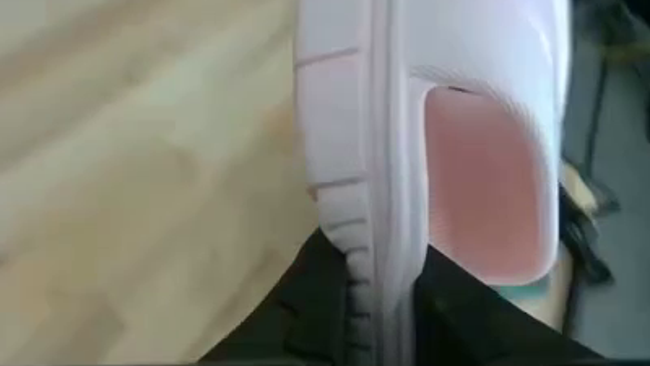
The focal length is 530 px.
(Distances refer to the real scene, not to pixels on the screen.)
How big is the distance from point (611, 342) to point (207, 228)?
2.689 metres

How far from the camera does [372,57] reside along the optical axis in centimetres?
9.4

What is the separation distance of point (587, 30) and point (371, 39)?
4440 mm

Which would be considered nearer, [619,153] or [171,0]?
[171,0]

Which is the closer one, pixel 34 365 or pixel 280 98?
pixel 34 365

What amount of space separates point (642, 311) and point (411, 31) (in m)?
3.366

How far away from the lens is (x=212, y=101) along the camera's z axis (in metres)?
0.486

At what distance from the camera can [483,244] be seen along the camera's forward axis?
14.5cm

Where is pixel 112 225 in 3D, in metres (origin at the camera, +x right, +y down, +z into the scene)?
(-0.156, 0.031, 0.391)

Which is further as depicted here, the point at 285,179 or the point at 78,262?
the point at 285,179

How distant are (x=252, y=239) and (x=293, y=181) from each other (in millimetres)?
80

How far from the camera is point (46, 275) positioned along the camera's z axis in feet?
1.155

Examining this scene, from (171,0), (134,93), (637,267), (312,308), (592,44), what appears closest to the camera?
(312,308)

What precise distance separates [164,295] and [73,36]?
0.218 meters

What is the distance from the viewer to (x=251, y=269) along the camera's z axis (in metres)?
0.455

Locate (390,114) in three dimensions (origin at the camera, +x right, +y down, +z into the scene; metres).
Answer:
(0.011, -0.012, 0.092)

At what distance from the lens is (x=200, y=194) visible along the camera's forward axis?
446 millimetres

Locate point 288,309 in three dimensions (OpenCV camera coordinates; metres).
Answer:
(-0.005, 0.017, 0.072)

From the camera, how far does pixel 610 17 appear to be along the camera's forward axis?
4.167 meters

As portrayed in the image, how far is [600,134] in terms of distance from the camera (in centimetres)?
336.4

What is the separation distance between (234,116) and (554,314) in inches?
21.12

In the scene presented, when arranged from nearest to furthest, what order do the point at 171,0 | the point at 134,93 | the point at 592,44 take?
1. the point at 134,93
2. the point at 171,0
3. the point at 592,44

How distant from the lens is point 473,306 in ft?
0.235
